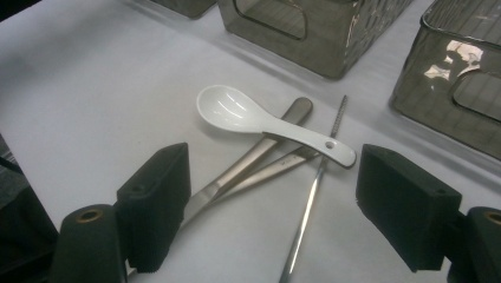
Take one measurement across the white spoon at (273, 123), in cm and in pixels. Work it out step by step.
Physical size: about 13.0 cm
Edge pixels: (197, 98), (352, 149)
Size in pixels = sqrt((352 - 197)^2 + (149 - 98)^2) = 163 px
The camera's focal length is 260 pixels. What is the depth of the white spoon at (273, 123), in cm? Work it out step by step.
Depth = focal length * physical size / size in pixels = 260 * 13.0 / 163 = 20.7 cm
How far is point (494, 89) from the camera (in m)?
0.201
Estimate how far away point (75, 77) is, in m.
0.297
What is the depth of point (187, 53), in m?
0.286
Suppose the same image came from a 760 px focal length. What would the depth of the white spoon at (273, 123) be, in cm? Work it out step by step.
Depth = focal length * physical size / size in pixels = 760 * 13.0 / 163 = 60.6 cm
